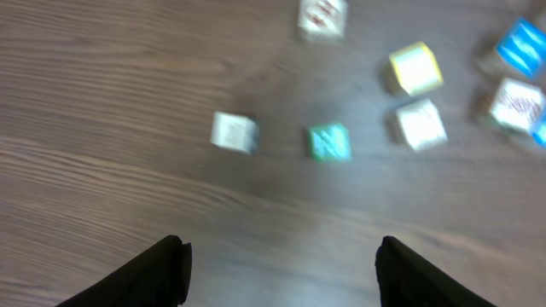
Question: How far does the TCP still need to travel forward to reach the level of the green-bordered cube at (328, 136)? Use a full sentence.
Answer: Moving straight along its axis, the tool tip reaches the level of the green-bordered cube at (328, 136) after 14.9 centimeters.

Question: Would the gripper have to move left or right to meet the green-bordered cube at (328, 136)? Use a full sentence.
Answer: Aligning the TCP with the green-bordered cube at (328, 136) requires a shift to the right.

